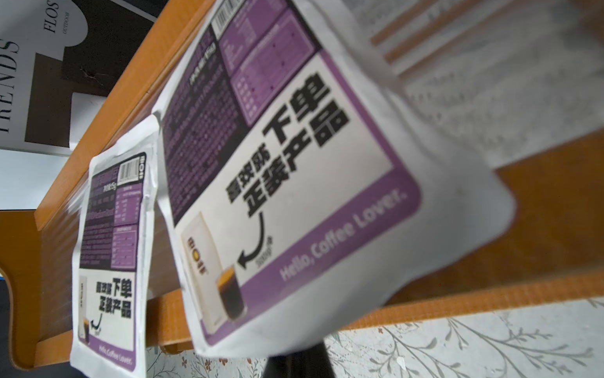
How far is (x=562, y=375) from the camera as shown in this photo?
0.16 m

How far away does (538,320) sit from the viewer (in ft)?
0.54

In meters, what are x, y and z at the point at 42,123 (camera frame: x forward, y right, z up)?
(0.266, -0.265, 0.062)

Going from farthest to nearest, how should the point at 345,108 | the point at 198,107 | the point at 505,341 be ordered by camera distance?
1. the point at 505,341
2. the point at 198,107
3. the point at 345,108

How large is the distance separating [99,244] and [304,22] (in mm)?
153

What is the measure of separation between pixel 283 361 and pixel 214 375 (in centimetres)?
34.3

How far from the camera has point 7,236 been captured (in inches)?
10.49

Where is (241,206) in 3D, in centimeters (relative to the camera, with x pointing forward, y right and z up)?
(8.1, -1.9, -0.5)

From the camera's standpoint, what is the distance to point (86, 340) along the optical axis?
0.15 meters

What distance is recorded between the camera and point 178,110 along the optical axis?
10.4 cm

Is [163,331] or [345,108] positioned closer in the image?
[345,108]

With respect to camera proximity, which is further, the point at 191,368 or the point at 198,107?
the point at 191,368

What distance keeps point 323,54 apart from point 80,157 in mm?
221

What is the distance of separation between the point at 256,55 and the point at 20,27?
308mm

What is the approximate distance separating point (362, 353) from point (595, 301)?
0.515 ft

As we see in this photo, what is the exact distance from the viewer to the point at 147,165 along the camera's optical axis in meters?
0.12

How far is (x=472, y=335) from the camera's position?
184 mm

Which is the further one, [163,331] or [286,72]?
[163,331]

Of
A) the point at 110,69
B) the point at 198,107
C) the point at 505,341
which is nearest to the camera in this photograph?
the point at 198,107

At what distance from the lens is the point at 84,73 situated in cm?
27.6

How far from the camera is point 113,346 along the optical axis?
0.13 m

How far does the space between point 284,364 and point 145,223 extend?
87 millimetres

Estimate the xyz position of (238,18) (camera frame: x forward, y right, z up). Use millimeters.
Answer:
(84, -21, 52)
